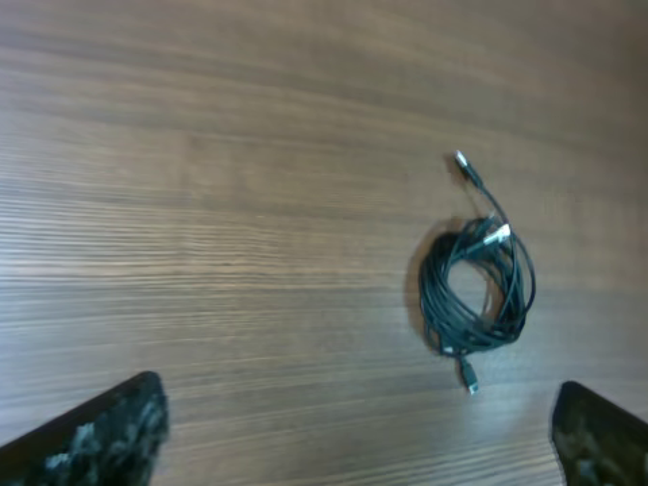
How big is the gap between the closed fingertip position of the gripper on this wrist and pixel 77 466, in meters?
0.052

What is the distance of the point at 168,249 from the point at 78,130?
0.291 feet

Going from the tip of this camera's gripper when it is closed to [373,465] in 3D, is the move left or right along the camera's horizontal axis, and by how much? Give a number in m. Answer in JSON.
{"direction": "right", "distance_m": 0.027}

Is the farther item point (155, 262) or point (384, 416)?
point (384, 416)

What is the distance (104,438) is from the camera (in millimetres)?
77

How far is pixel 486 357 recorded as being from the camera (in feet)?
1.156

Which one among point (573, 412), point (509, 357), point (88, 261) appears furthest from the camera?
point (509, 357)

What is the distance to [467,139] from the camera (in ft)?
1.288

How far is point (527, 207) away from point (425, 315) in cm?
16.3

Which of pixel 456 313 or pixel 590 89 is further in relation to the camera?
pixel 590 89

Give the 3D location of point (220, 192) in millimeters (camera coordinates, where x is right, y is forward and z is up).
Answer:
(-68, 302, 34)

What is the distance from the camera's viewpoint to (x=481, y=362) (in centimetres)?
35.0

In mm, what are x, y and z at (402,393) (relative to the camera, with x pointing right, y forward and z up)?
(59, 320, -112)

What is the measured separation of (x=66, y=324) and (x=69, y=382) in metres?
0.032

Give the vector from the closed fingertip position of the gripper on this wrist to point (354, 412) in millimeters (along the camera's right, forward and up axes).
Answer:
(14, 209, -84)

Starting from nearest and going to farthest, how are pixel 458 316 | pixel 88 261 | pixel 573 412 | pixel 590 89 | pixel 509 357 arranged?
pixel 573 412 → pixel 88 261 → pixel 458 316 → pixel 509 357 → pixel 590 89

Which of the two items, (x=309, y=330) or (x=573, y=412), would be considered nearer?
(x=573, y=412)

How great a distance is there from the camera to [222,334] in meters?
0.284

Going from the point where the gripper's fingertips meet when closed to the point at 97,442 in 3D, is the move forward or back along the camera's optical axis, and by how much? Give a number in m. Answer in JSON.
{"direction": "back", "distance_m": 0.020}

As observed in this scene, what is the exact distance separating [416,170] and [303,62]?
0.125 metres

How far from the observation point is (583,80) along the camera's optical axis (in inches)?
18.78

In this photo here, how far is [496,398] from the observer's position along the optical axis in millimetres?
347

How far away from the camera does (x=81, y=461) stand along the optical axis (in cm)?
7.1

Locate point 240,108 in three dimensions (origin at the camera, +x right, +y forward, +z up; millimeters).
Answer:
(-58, 319, 96)

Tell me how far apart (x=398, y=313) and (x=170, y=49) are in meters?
0.248

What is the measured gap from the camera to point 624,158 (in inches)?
18.77

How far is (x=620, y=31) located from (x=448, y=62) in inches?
12.20
